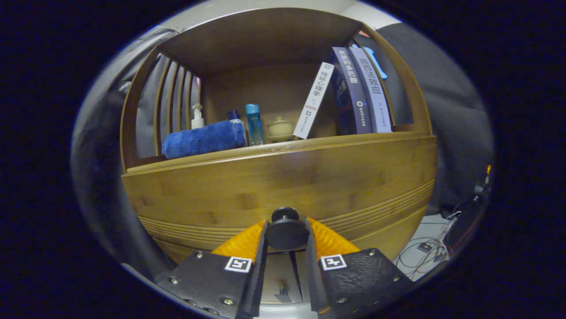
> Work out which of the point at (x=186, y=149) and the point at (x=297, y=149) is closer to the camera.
point at (x=297, y=149)
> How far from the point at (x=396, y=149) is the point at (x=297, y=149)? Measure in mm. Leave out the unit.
130
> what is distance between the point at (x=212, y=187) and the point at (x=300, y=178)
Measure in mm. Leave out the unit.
91
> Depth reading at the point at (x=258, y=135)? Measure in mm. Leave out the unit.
411
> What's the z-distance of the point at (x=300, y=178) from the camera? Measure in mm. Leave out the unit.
140
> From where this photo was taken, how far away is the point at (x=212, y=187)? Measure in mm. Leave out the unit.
135
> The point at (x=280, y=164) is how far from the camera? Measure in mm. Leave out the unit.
136
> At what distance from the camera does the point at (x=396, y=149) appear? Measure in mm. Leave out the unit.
143
